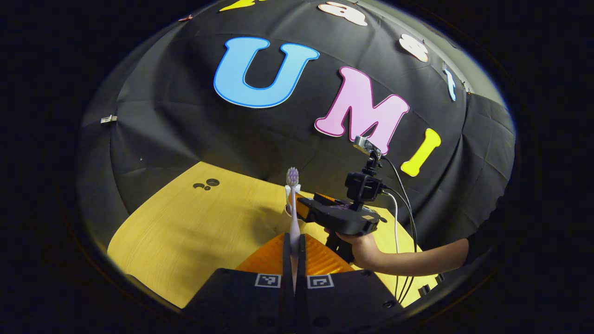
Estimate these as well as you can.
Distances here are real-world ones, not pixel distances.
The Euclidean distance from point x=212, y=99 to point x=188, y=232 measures 46.5 centimeters.
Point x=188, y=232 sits 27.4 centimeters from the camera.
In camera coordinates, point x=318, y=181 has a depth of 62.4 centimeters.
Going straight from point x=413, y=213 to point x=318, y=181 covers 69.9 centimeters.
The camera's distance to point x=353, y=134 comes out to 50.3 centimeters.
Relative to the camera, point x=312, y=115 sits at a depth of 46.0 centimeters.
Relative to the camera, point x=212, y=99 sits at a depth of 38.9 centimeters.
